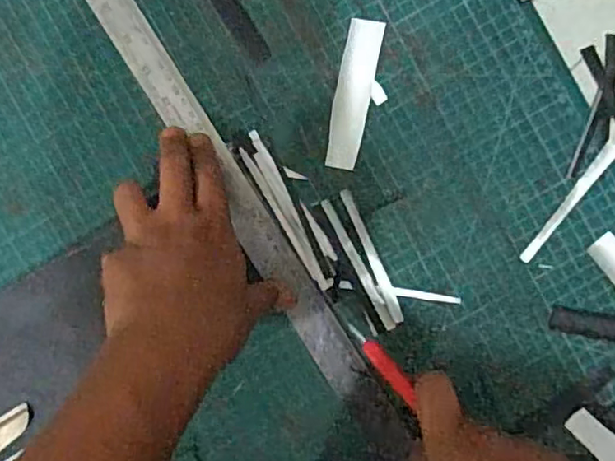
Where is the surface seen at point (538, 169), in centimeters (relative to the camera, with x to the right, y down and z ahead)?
(15.8, -4.3, 41.4)

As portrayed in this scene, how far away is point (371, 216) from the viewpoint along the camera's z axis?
0.412m

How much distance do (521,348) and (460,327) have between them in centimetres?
4.5

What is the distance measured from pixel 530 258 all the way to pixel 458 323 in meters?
0.067

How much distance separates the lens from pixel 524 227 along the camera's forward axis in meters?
0.419

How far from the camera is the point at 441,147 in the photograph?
41.0 centimetres

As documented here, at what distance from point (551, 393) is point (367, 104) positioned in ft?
0.780

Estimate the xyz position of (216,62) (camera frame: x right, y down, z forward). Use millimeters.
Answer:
(-62, -116, 389)

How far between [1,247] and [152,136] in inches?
5.26

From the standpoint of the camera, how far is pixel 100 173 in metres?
0.395

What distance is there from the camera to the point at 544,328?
0.432 metres

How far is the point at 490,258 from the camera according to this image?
421 millimetres

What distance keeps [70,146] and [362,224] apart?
0.210 m

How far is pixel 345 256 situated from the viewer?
0.413 meters

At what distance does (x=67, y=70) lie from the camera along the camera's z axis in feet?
1.259

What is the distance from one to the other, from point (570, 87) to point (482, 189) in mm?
91

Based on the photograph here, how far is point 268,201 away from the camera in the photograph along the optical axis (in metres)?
0.403

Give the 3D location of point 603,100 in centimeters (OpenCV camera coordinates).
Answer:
(20.3, -9.1, 41.2)
